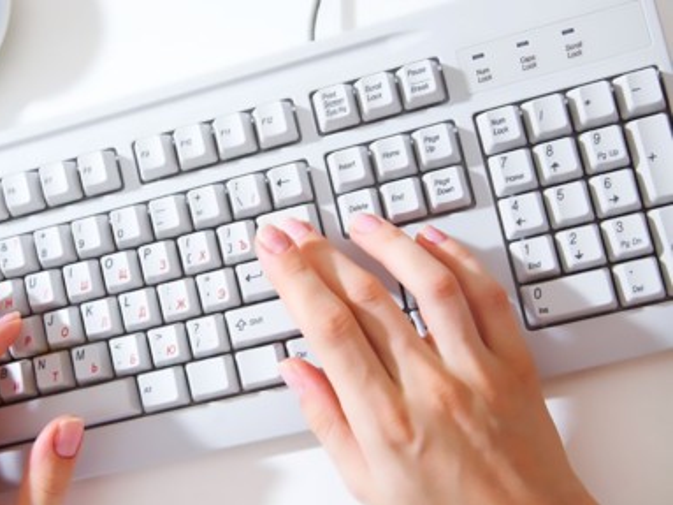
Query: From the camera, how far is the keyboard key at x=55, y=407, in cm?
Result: 56.3 centimeters
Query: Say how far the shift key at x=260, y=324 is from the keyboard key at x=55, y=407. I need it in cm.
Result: 10.2 centimeters
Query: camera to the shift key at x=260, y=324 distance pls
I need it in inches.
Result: 21.6 inches
